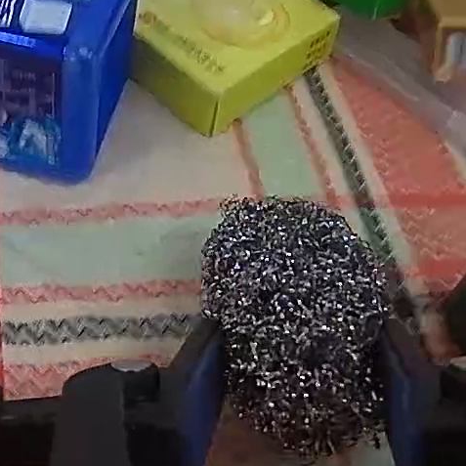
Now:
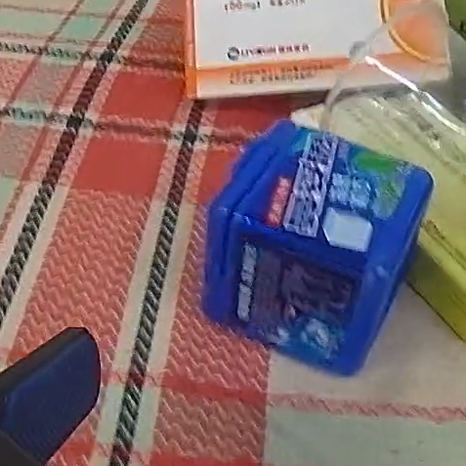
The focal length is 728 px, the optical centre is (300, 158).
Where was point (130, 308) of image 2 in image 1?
out of view
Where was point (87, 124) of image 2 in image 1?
out of view
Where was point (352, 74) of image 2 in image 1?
out of view
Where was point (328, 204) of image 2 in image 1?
out of view
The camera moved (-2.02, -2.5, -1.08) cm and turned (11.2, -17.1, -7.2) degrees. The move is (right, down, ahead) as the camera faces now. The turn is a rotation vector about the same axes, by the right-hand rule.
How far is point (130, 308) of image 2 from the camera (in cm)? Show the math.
Same point in image 1: out of view, so can't triangulate
Depth ~ 23.4 cm
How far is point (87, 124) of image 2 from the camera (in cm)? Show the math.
Same point in image 1: out of view, so can't triangulate
Depth ~ 30.2 cm
